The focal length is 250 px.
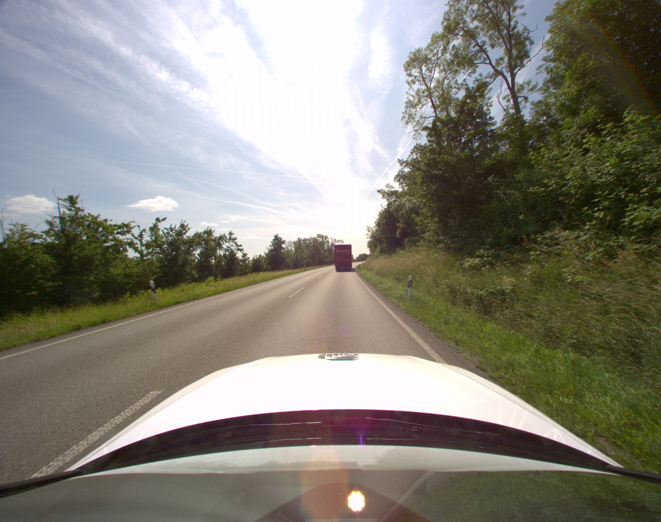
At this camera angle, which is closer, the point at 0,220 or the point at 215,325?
the point at 215,325

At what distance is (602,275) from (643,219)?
4.95ft

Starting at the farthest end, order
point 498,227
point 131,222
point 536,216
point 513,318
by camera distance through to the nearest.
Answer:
1. point 131,222
2. point 498,227
3. point 536,216
4. point 513,318

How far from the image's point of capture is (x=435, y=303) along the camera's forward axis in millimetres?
8388

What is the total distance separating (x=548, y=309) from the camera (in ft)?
17.2

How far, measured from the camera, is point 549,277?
6.07m

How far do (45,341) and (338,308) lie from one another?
6.88 m

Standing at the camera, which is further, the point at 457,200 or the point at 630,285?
the point at 457,200

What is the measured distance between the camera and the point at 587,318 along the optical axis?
4.08m

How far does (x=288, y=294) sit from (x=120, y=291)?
758 inches

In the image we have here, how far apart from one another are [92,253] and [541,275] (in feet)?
91.1

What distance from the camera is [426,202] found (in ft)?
58.8

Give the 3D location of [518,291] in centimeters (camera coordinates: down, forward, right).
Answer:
(75, 586, 435)

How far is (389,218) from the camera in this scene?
3145cm

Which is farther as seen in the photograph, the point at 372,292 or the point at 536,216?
the point at 372,292

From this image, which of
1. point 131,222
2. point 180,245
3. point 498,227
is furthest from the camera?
point 180,245

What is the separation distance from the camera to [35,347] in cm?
496

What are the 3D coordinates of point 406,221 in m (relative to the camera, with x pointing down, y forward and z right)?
(-4.17, 27.54, 7.95)

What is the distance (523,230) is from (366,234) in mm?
36924

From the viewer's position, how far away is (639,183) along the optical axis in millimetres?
5904

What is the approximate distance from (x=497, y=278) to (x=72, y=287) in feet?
81.3

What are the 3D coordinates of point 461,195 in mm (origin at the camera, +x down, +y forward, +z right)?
(-3385, 13241, 6774)

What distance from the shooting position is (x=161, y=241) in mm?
28178
